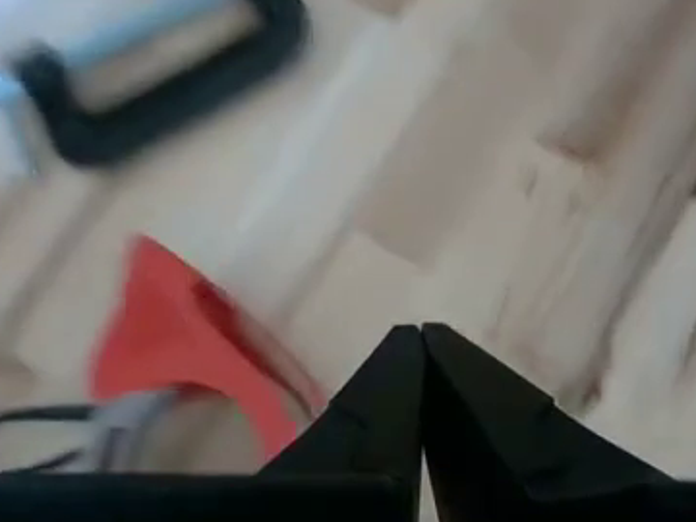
Is the camera closer to pixel (120, 4) than to pixel (633, 281)? no
Can you estimate how far pixel (633, 281) is from pixel (548, 238)? Tell me briefly. Around 40 mm, point to point.
What's the camera's distance to pixel (91, 43)? Tell me briefly. About 331 mm.
What's the camera's distance to pixel (561, 31)? Tell me briefly. I'd say 314 mm.
Camera distance of pixel (557, 445)? Tell me briefly. It's 64 mm away.
